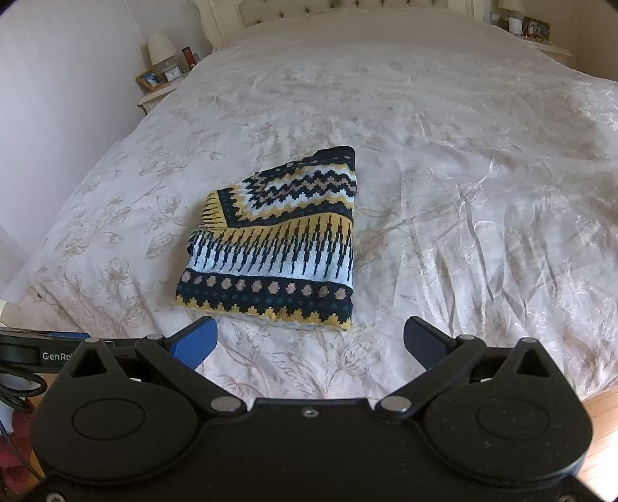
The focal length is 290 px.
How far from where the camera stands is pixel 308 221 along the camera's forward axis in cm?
32.4

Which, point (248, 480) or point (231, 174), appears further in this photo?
point (231, 174)

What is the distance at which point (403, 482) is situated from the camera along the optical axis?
1.39 inches

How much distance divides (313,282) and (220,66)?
1231 mm

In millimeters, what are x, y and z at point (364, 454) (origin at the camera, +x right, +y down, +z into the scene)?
(9, 36, 43)

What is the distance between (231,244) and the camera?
32.3 centimetres

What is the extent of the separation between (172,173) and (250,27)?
1.398 metres

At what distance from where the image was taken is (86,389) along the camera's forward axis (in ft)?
0.160

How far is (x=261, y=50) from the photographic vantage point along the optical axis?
3.436ft

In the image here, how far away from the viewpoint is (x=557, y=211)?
11.16 inches

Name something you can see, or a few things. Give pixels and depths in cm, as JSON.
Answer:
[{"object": "white shade", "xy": [160, 46], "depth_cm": 125.5}, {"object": "framed photograph", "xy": [150, 78], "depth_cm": 136.3}, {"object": "small clock", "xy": [173, 72], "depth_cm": 139.5}]

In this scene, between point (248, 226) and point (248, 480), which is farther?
point (248, 226)

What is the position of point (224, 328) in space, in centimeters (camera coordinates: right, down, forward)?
(-10.4, 8.4, 31.8)

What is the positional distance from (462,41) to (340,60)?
538 mm

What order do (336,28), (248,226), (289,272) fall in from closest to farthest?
(289,272) < (248,226) < (336,28)

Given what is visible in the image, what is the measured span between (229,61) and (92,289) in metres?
1.167

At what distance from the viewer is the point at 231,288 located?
286mm

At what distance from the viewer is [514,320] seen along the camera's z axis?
24.7cm
